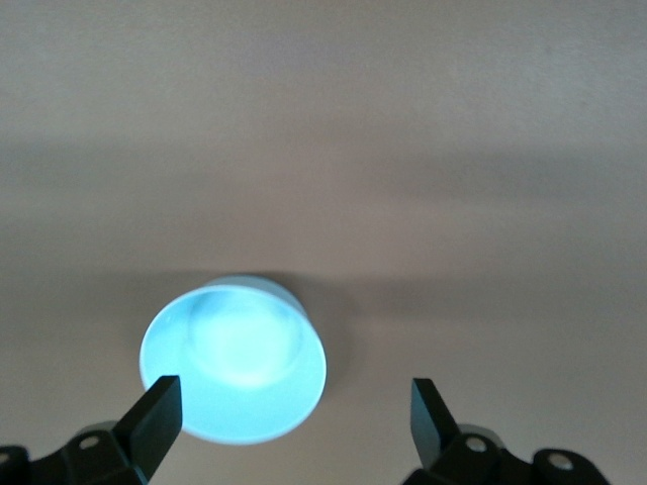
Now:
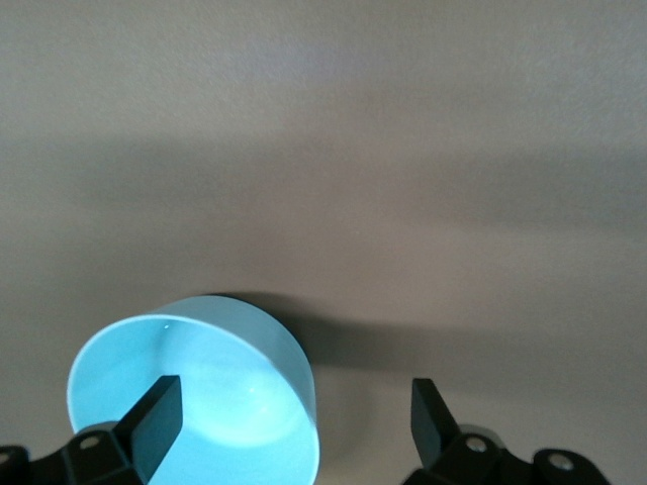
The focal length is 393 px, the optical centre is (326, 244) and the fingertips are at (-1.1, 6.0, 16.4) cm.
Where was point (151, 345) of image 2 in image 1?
[186, 312]
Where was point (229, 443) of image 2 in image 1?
[248, 385]
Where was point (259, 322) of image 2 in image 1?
[273, 286]
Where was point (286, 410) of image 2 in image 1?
[291, 352]
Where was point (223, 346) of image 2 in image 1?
[244, 308]
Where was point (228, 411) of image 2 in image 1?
[247, 360]
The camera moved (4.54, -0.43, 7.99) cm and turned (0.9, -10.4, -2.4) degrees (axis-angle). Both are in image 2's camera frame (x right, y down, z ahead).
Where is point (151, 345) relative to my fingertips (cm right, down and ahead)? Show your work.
In image 1: (186, 312)
Lens distortion: small
Corrected for the turn = (186, 312) rotated by (-0.9, 10.4, 2.4) degrees = (259, 311)
Parallax in x = 259 - 151 = 108 px
Pixels from centre = 259 - 326 = -67 px
Depth = (focal length * move right - pixels from centre * move ahead) / parallax = (393 * 4.54 - (-67) * 7.99) / 108 = (1784.22 - (-535.33)) / 108 = 2319.55 / 108 = 21.5 cm
Right of the camera = (x - centre x) * depth / focal length = (151 - 326) * 21.5 / 393 = -9.6 cm
Down from the camera = (y - centre y) * depth / focal length = (345 - 244) * 21.5 / 393 = 5.5 cm
From the fingertips = (right, down, depth) - fingertips = (-9.6, 5.5, 21.5) - (-1.1, 6.0, 16.4) = (-8.5, -0.5, 5.1) cm
If I closed now, would that point be between the fingertips? no
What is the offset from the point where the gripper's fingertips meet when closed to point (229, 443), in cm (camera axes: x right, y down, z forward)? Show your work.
In image 1: (248, 385)
Lens distortion: small
Corrected for the turn = (248, 385) rotated by (-0.9, 10.4, 2.4) degrees = (314, 387)
Parallax in x = 314 - 229 = 85 px
Pixels from centre = 314 - 326 = -12 px
Depth = (focal length * move right - pixels from centre * move ahead) / parallax = (393 * 4.54 - (-12) * 7.99) / 85 = (1784.22 - (-95.88)) / 85 = 1880.1 / 85 = 22.1 cm
Right of the camera = (x - centre x) * depth / focal length = (229 - 326) * 22.1 / 393 = -5.5 cm
Down from the camera = (y - centre y) * depth / focal length = (443 - 244) * 22.1 / 393 = 11.2 cm
From the fingertips = (right, down, depth) - fingertips = (-5.5, 11.2, 22.1) - (-1.1, 6.0, 16.4) = (-4.4, 5.2, 5.7) cm
If I closed now, would that point be between the fingertips? no
